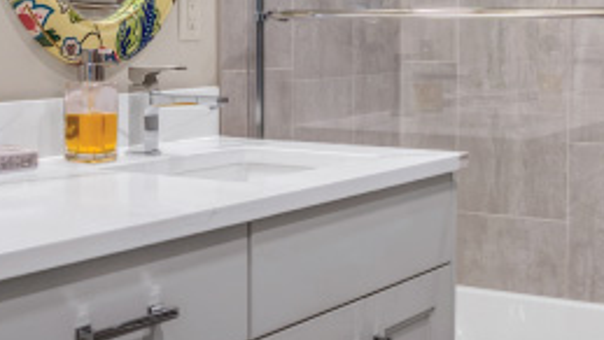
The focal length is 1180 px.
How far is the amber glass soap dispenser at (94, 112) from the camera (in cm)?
203.7
